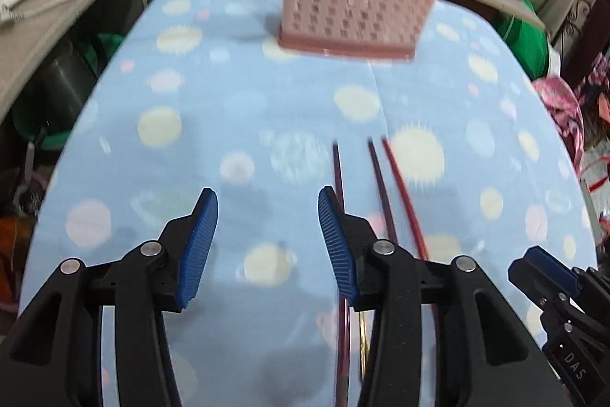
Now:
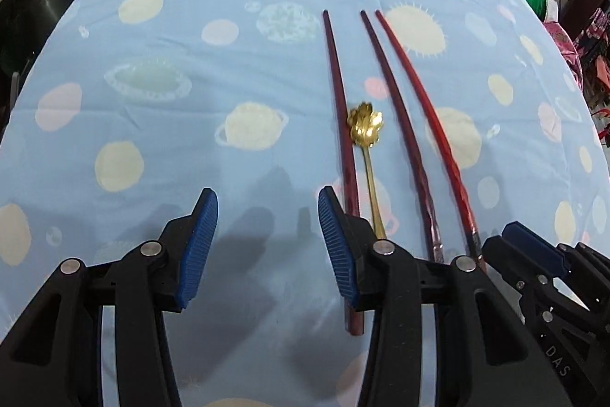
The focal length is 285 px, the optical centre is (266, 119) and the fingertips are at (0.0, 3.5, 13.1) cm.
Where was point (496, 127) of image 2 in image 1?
[481, 243]
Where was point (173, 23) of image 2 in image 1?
[192, 152]
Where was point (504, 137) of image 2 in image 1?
[486, 252]
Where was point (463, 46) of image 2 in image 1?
[461, 163]
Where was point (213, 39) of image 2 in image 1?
[231, 175]
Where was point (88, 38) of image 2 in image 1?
[110, 154]
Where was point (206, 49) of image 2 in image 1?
[225, 187]
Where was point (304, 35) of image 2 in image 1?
[314, 172]
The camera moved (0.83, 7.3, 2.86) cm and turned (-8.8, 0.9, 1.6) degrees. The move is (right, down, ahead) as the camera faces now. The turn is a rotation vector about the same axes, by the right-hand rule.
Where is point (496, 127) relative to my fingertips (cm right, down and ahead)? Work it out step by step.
In image 1: (481, 243)
Lens distortion: too large to triangulate
Depth ≈ 17.9 cm
Right of the camera ≈ 19.0 cm
Down from the camera ≈ 0.7 cm
From the fingertips = (right, down, depth) − fingertips = (19.0, 0.7, 17.9) − (0.0, 3.5, 13.1) = (19.0, -2.8, 4.8) cm
Between the fingers? no
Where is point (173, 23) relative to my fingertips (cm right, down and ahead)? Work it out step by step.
In image 1: (192, 152)
Lens distortion: too large to triangulate
Depth ≈ 22.1 cm
Right of the camera ≈ -7.8 cm
Down from the camera ≈ -8.0 cm
From the fingertips = (right, down, depth) − fingertips = (-7.8, -8.0, 22.1) − (0.0, 3.5, 13.1) = (-7.8, -11.5, 9.0) cm
Between the fingers? no
